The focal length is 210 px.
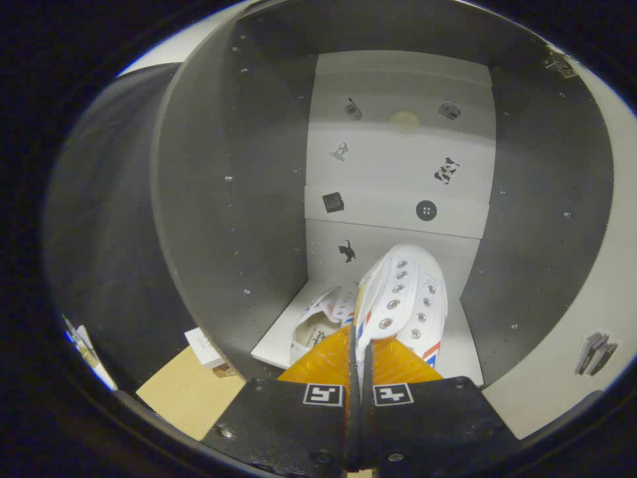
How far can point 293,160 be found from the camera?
33.8cm

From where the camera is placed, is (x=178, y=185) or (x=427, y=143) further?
(x=427, y=143)

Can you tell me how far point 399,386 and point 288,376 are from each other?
54 millimetres

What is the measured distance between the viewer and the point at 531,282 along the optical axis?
14.4 cm

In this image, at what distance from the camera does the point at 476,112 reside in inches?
8.89

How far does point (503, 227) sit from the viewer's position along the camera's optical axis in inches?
8.91

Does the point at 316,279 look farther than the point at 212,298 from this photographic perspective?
Yes

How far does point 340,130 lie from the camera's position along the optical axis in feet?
1.081

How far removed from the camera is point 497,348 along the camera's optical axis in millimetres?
168

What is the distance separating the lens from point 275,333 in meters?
0.302

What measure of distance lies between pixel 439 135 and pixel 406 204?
0.154 metres

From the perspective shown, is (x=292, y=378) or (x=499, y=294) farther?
(x=499, y=294)

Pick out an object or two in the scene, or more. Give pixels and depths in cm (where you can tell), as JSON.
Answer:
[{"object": "white floor panel", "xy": [279, 345], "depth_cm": 27.6}, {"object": "white sneaker", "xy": [409, 292]}, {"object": "small white box", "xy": [204, 346], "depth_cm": 44.1}, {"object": "shoe cabinet", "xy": [203, 199], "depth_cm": 19.9}]

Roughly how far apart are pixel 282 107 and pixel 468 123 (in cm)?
31.1

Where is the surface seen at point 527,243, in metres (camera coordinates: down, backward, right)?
(0.005, -0.163, 0.249)

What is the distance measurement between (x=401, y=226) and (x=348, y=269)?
0.141 metres

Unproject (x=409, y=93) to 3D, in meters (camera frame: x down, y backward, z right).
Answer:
(-0.295, -0.260, 0.140)

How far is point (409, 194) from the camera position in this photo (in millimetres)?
324
